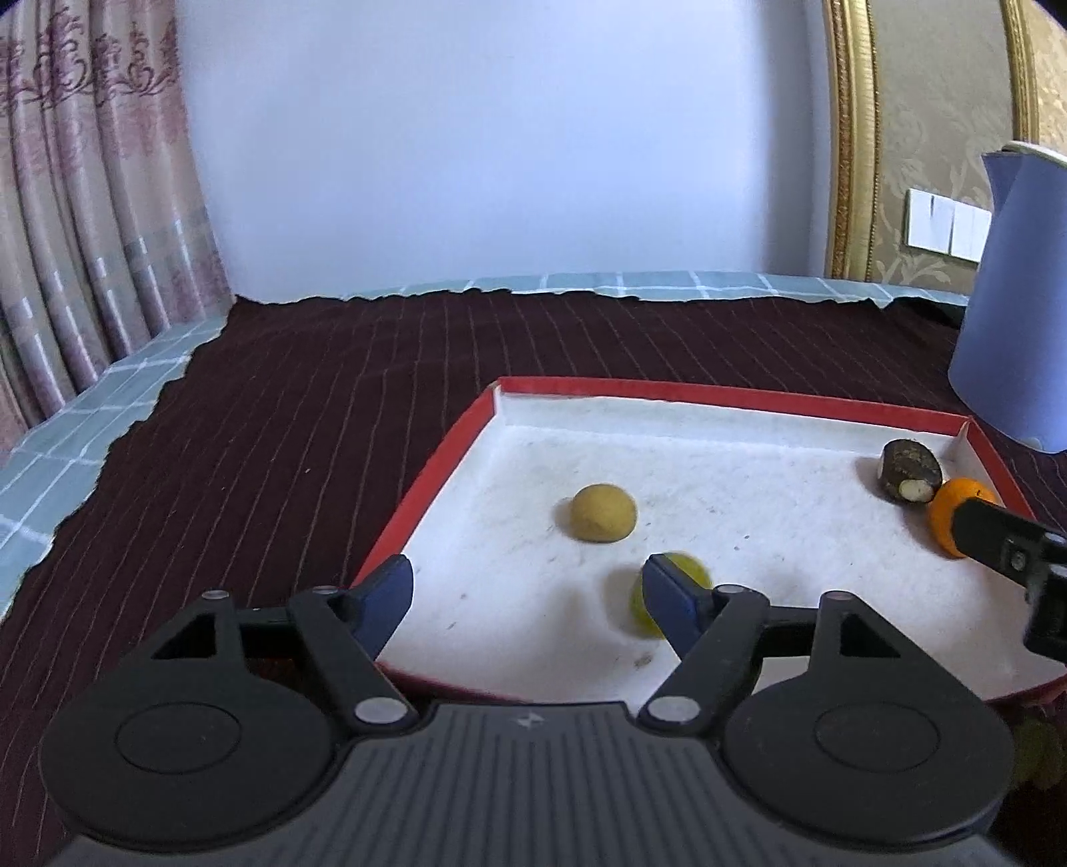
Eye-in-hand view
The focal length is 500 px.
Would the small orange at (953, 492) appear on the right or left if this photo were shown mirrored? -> left
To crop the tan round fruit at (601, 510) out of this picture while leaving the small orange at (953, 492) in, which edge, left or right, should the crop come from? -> left
